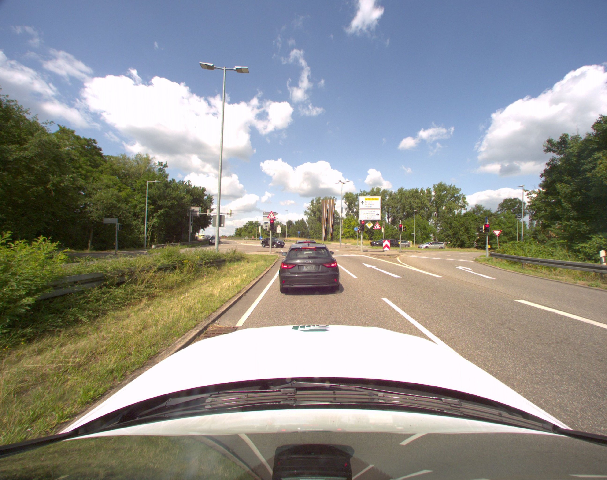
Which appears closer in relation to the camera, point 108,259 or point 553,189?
point 108,259

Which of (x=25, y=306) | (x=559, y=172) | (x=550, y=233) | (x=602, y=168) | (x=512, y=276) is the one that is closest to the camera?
(x=25, y=306)

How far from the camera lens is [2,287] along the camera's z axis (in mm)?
2829

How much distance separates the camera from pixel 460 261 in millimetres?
16101

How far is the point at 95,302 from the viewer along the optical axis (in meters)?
3.91

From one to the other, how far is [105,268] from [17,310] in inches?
60.0

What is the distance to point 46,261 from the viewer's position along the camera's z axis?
3.50m

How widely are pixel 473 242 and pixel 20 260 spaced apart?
297 ft

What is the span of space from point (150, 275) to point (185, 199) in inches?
1657

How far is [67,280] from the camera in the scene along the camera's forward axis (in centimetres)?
388

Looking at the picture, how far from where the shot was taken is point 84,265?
14.5 feet

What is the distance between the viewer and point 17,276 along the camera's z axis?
2.97 metres

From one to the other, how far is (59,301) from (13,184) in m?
17.2

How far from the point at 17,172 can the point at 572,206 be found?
40.2 m

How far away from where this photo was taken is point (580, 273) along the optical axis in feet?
30.9

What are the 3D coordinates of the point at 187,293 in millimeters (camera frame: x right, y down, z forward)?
(-3005, 1348, 5677)

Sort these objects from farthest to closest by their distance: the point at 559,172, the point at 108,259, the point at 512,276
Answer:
1. the point at 559,172
2. the point at 512,276
3. the point at 108,259

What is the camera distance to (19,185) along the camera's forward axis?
13512 millimetres

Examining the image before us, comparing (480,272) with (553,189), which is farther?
(553,189)

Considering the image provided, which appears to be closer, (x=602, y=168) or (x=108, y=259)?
(x=108, y=259)

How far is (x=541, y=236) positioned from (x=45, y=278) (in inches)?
4209

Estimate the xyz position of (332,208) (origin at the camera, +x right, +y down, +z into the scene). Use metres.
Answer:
(7.13, -8.36, 64.21)

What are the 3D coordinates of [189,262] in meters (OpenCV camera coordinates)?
(-3.88, 0.78, 7.45)
